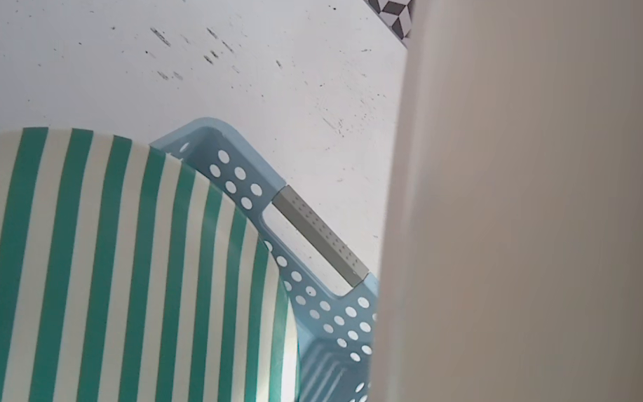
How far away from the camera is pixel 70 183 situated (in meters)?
0.233

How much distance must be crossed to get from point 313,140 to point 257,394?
26.1cm

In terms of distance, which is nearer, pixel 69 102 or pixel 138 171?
pixel 138 171

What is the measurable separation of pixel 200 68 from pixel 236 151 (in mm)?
174

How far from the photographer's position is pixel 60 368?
0.714ft

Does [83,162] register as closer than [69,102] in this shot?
Yes

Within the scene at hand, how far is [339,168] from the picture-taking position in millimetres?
487

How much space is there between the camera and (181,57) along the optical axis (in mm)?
450

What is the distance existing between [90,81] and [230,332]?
0.234 meters

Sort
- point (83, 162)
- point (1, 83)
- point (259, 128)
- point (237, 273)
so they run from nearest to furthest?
1. point (83, 162)
2. point (237, 273)
3. point (1, 83)
4. point (259, 128)

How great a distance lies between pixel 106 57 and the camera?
408 millimetres

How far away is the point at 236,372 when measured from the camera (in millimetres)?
281

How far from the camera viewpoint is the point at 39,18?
39.4cm

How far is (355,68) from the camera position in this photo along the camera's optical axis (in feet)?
1.927

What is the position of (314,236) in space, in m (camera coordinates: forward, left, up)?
(0.321, 0.003, -0.023)

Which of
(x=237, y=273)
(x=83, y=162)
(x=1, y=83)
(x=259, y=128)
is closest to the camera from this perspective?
(x=83, y=162)

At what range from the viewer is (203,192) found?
287mm

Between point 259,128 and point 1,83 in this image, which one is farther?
point 259,128

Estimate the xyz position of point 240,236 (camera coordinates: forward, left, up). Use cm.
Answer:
(30.2, 5.0, -2.2)

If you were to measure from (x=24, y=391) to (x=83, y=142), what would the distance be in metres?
0.109

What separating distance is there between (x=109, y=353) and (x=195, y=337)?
0.047 meters

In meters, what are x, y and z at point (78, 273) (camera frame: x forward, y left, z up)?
(0.228, 0.114, -0.033)

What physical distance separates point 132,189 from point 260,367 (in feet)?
0.414
